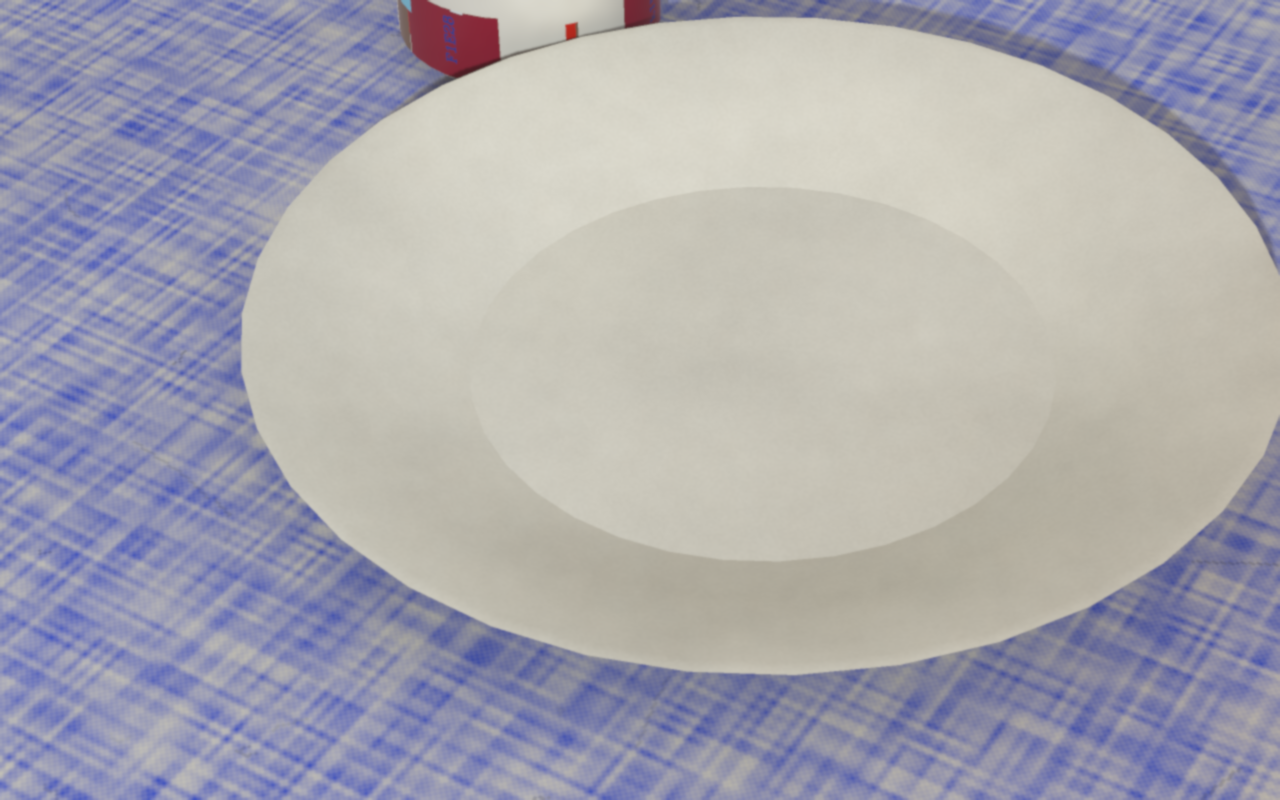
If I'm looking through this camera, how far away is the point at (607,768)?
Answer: 49.3 centimetres
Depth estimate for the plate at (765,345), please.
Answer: 57.9 centimetres
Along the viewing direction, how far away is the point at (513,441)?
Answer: 55.7 centimetres
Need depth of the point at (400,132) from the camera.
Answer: 61.7 centimetres
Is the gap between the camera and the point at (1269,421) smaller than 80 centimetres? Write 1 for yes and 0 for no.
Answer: 1
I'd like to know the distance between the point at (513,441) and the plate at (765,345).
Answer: 6.2 centimetres
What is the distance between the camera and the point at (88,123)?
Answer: 65.9 centimetres
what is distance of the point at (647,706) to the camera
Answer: 50.4 centimetres
